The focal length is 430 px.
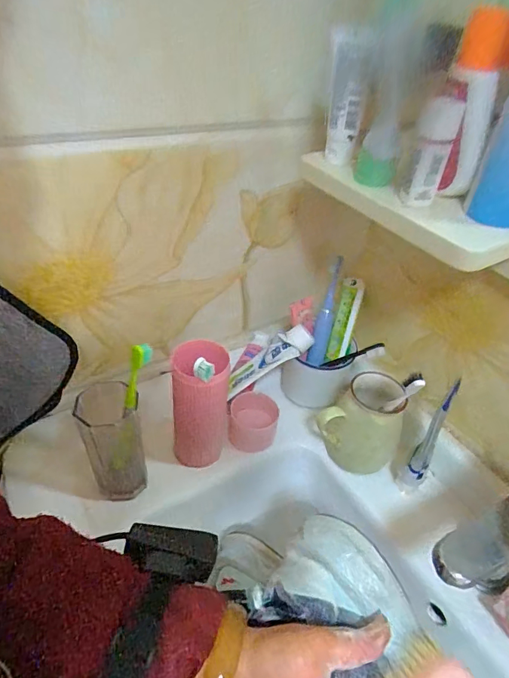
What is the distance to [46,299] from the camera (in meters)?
0.458

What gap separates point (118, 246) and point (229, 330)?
24.2 cm

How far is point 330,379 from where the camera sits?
60.6cm

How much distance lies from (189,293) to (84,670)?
15.96 inches

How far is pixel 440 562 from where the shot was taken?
345 mm

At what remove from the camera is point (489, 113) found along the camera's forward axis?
13.70 inches

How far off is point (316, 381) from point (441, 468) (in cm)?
19.3

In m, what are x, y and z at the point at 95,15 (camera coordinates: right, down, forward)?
(-0.114, -0.233, 0.308)

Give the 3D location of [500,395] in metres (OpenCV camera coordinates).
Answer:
(0.278, 0.064, 0.483)

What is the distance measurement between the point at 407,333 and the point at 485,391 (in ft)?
0.381

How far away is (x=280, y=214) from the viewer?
0.574 metres

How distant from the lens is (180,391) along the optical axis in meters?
0.448

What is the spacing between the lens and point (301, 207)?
58.3cm

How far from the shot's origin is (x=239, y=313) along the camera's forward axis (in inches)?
25.65

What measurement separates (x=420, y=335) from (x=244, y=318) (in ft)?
0.837

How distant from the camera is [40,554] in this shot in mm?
273

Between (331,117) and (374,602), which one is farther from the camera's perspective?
(331,117)

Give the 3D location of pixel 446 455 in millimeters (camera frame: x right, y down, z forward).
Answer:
(239, 145, 533)

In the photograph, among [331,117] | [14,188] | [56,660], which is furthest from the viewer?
[331,117]

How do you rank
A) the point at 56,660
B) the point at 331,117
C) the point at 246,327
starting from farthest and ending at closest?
the point at 246,327, the point at 331,117, the point at 56,660

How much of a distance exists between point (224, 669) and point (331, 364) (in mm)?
355

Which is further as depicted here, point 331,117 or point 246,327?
point 246,327

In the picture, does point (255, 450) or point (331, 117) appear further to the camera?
point (255, 450)
